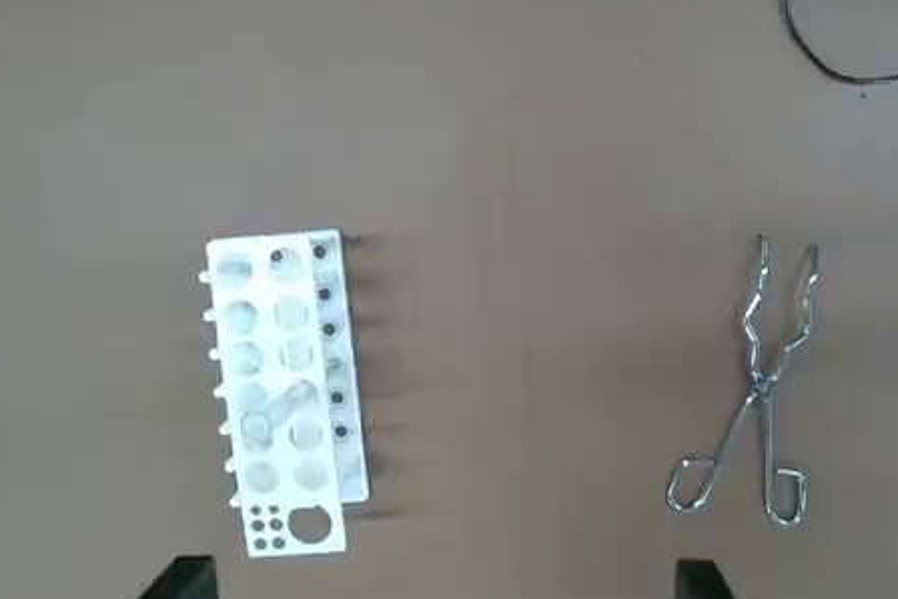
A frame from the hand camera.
**Suppose the white tube rack near <279, 395> gets nudged to the left in the picture; would it end up more centred?
(A) yes
(B) no**
B

**If arms enter from the left and right edges of the photo and the nearer arm always does the grasp, should the right arm take the white tube rack near <279, 395>?
(A) no
(B) yes**
A

